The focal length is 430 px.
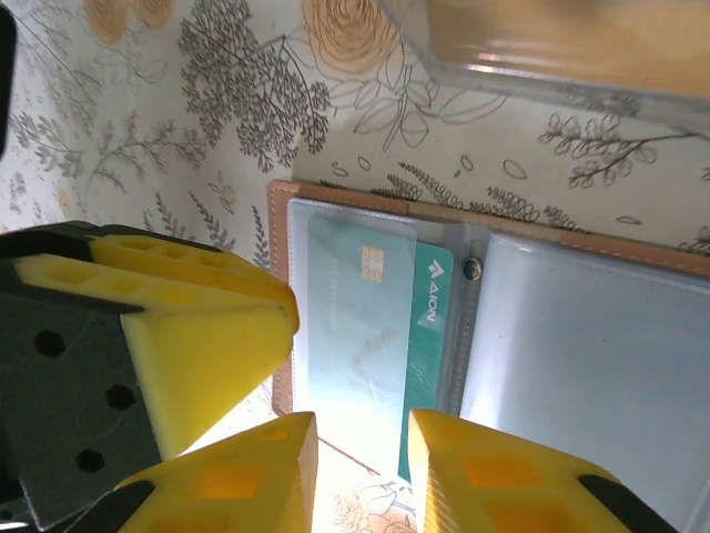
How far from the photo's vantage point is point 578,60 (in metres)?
0.097

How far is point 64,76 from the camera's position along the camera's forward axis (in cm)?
24.3

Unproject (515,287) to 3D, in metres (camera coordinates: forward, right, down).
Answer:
(0.119, 0.043, 0.006)

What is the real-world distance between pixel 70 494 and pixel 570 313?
12.6 cm

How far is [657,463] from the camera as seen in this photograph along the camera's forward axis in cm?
10.8

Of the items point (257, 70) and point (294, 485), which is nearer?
point (294, 485)

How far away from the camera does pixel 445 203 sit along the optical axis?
0.414ft

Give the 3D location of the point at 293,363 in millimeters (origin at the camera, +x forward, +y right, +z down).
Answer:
(174, -26, 39)

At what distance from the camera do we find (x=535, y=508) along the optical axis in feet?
0.190

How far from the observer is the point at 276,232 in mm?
171

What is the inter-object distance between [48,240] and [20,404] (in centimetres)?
5.4

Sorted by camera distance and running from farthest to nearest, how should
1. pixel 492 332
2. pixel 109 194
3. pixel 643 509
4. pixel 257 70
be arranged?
1. pixel 109 194
2. pixel 257 70
3. pixel 492 332
4. pixel 643 509

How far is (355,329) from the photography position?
0.476 feet

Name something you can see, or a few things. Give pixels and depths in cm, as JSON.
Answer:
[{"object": "blue-teal card", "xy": [371, 322], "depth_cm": 14.0}, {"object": "holder", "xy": [588, 344], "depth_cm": 11.2}]

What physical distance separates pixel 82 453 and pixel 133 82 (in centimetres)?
17.6

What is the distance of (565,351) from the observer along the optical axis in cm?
11.6

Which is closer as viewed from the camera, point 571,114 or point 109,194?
point 571,114

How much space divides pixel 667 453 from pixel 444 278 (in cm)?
6.9
